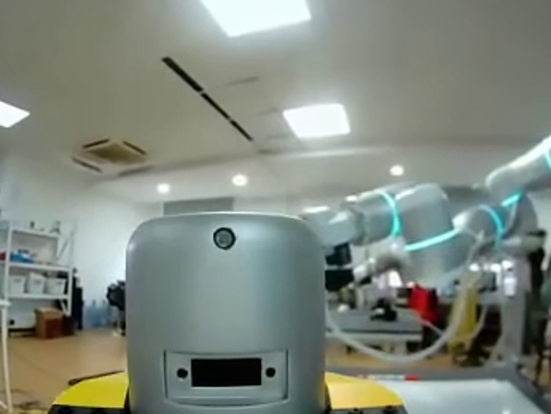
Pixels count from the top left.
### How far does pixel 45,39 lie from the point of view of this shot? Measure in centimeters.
192.5 centimeters

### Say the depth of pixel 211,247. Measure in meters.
0.073 meters

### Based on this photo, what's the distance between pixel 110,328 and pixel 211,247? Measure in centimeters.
559.1 centimeters

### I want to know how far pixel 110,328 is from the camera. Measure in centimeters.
464.8 centimeters

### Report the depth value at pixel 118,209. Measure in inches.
209.2 inches

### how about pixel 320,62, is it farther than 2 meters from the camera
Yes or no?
Yes

